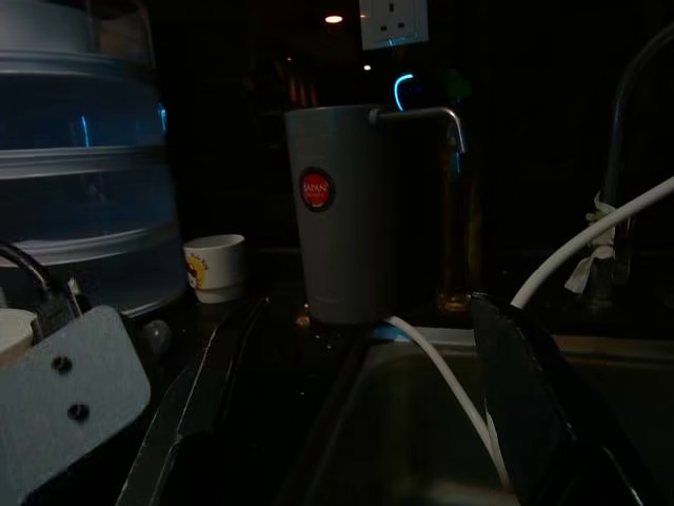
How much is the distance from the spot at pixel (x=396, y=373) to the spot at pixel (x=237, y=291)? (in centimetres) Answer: about 25.1 centimetres
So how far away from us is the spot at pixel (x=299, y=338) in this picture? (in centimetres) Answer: about 48.1 centimetres
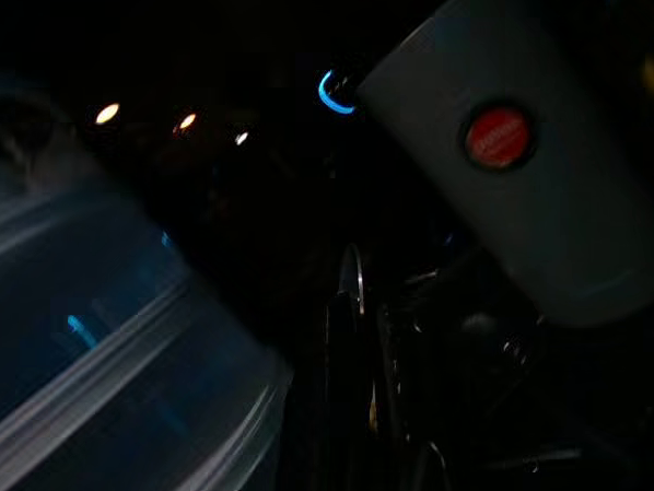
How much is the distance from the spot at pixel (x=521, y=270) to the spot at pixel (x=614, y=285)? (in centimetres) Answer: about 6.2 centimetres
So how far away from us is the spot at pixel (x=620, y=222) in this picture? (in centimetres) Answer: about 30.4 centimetres
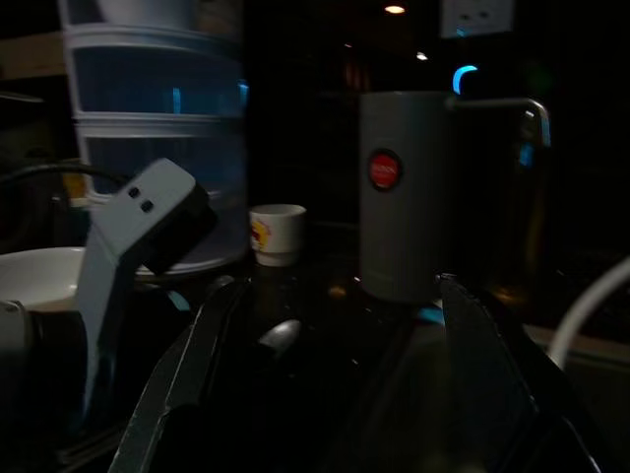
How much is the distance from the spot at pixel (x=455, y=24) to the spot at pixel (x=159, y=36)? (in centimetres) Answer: about 37.6 centimetres
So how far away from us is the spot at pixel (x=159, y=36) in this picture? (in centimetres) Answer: about 49.2 centimetres
